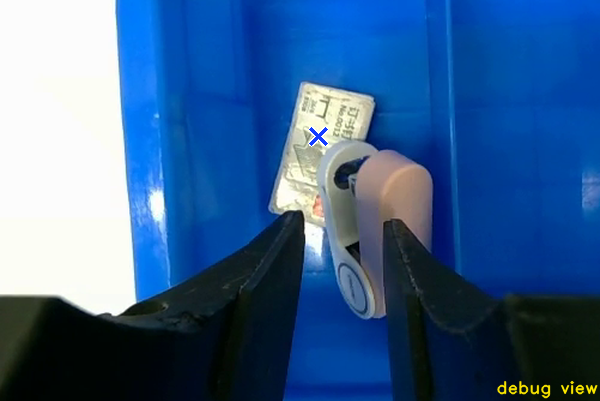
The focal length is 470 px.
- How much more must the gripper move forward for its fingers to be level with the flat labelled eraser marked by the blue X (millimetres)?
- Approx. 48 mm.
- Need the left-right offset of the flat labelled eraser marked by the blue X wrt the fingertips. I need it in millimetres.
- It's 11 mm to the left.
